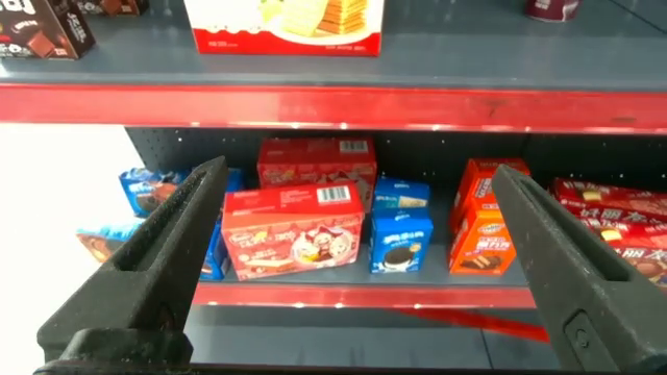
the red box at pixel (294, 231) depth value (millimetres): 561
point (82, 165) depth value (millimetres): 792
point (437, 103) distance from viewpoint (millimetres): 331
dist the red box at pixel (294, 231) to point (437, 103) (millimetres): 318
